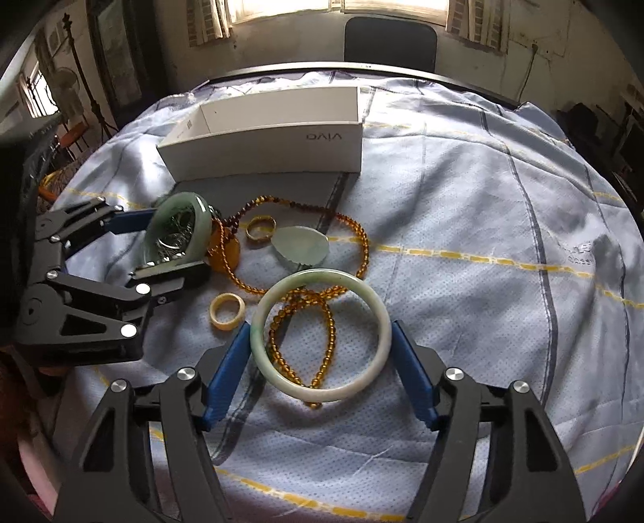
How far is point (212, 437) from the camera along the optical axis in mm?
95

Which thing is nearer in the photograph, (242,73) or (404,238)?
(404,238)

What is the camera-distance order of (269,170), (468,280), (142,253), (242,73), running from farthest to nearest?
(242,73) → (269,170) → (142,253) → (468,280)

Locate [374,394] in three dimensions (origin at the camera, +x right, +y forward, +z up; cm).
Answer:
(2.6, 10.5, -6.2)

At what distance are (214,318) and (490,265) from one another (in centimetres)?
17.2

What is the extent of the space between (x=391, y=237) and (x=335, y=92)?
6.28 inches

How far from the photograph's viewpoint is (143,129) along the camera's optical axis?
0.33 metres

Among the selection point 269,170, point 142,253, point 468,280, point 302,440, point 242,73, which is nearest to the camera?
point 302,440

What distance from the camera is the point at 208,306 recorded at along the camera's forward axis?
13.9cm

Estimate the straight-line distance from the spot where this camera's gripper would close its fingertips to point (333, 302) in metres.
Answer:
0.02

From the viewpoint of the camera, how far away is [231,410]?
103mm

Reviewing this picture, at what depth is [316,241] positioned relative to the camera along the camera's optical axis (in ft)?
0.51

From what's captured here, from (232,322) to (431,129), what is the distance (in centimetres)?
25.4

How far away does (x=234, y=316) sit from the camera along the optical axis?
0.13m

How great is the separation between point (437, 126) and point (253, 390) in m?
0.29

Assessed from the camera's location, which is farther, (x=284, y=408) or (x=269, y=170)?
(x=269, y=170)

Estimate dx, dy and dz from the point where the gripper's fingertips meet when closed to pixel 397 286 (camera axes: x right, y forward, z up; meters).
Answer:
(0.043, 0.006, 0.024)

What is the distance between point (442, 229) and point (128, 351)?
0.19 metres

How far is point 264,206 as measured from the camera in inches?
7.03

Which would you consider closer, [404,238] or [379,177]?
[404,238]

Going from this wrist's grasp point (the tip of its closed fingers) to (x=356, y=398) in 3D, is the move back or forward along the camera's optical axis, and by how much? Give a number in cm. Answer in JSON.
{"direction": "back", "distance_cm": 2.5}

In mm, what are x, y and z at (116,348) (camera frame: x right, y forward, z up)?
(-91, 78, -38)

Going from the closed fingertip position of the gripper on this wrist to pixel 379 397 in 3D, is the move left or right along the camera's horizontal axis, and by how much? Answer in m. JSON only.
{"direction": "right", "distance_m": 0.027}

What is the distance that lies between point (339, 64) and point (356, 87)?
0.35m

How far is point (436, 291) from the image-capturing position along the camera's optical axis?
0.13 meters

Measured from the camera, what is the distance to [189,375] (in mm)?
70

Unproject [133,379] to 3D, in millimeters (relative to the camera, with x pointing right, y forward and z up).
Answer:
(-118, 110, -73)
